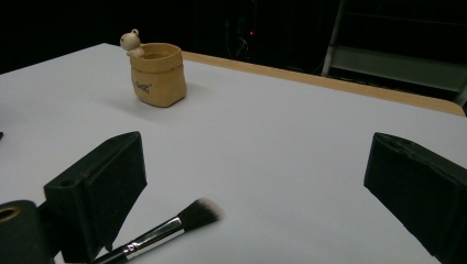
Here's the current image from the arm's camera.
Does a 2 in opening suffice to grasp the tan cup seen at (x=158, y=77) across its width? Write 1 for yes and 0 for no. 0
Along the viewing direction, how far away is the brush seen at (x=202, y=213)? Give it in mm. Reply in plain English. Measured from the camera, the brush seen at (x=202, y=213) is 206 mm away.
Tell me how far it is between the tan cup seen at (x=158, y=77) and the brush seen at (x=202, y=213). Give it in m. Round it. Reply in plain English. The real-world distance between the tan cup seen at (x=158, y=77) and the brush seen at (x=202, y=213) is approximately 0.21 m.
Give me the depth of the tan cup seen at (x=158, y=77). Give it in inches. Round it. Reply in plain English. Measured from the camera, the tan cup seen at (x=158, y=77) is 13 in away.
